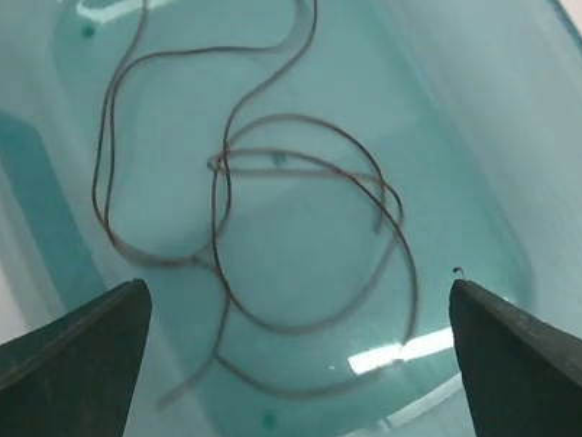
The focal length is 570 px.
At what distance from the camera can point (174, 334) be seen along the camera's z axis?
0.942ft

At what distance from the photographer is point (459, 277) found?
0.293 meters

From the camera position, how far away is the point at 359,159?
30.7 centimetres

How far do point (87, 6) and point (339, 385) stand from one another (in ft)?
0.827

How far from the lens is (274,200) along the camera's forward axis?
0.303 m

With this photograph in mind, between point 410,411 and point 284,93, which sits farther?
point 284,93

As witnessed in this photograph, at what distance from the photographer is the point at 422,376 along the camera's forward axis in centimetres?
28.3

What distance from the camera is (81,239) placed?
28.1 cm

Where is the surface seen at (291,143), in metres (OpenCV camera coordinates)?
(0.000, -0.040, 0.310)

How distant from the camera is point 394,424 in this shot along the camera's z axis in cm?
27.8

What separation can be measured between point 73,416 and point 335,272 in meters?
0.200

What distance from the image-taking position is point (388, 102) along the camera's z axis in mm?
314

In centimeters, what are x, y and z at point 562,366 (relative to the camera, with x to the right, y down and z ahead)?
(4.3, 2.3, 8.7)

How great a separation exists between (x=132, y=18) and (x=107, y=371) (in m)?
0.258

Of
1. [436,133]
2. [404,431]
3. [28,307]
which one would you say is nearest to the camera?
[28,307]

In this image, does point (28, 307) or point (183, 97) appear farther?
point (183, 97)

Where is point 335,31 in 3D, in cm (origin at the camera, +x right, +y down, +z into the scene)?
(2.5, -10.6, 32.4)

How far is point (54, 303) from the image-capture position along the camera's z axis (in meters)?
0.222

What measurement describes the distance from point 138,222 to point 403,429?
172 mm

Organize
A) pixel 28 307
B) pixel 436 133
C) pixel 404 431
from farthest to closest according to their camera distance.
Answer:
pixel 436 133 > pixel 404 431 > pixel 28 307

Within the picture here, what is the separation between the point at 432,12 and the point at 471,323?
0.209m

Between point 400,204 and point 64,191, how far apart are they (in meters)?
0.172
